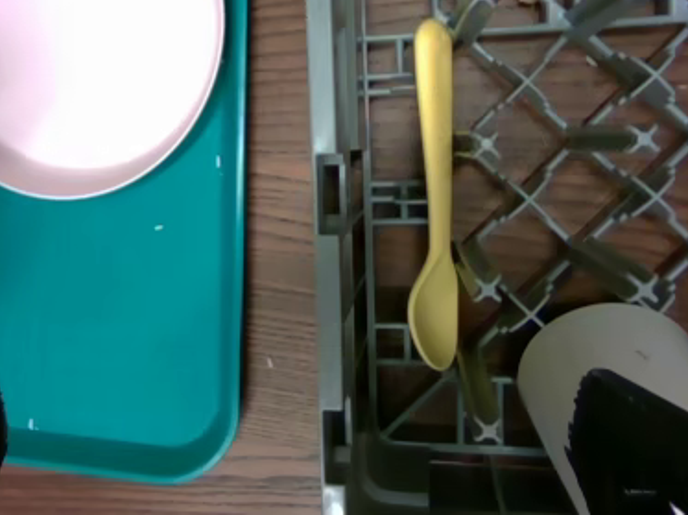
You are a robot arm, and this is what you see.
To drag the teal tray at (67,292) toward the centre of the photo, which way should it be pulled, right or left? Right
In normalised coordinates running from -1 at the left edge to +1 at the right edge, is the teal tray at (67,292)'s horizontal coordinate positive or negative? Negative
